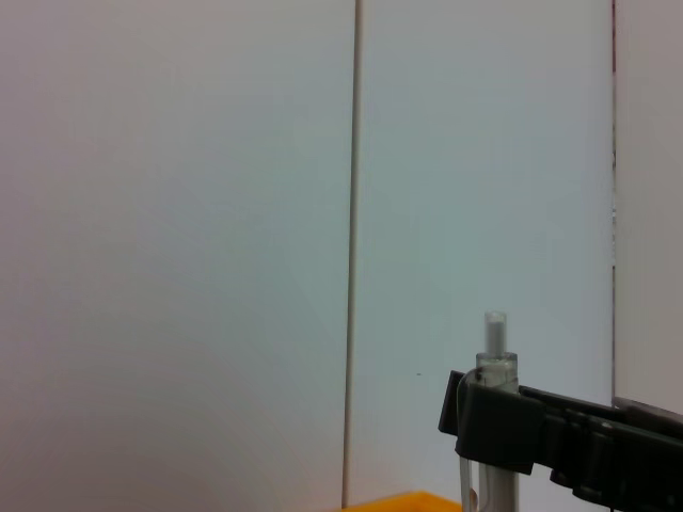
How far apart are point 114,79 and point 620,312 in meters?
0.58

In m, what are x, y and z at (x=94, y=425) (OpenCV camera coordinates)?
(-0.130, 0.090, 0.355)

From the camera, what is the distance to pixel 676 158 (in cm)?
68.7

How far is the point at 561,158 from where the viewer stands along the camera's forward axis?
0.66m

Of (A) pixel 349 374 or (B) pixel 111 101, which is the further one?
(A) pixel 349 374

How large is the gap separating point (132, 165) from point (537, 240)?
1.318 ft

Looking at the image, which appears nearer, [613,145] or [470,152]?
[470,152]

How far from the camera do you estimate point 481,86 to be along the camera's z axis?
576 mm

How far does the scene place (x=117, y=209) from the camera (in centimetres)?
36.7

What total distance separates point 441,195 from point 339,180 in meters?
0.11

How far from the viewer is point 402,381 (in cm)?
50.4

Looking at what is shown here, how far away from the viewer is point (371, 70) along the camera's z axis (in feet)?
1.61

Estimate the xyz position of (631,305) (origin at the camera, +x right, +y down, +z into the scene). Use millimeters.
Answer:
(321, 51, 711)

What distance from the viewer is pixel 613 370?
718 millimetres

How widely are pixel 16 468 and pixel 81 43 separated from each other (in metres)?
0.23

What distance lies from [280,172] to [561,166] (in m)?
0.35

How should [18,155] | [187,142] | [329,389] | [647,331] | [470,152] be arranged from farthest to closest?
[647,331] → [470,152] → [329,389] → [187,142] → [18,155]

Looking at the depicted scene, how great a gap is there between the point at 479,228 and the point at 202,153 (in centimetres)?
27.1

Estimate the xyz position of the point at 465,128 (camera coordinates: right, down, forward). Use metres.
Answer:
(0.113, -0.112, 0.560)

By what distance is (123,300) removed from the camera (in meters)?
0.37

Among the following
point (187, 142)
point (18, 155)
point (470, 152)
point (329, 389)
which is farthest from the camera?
point (470, 152)

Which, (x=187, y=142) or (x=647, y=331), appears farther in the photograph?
(x=647, y=331)

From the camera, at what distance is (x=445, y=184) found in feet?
1.77
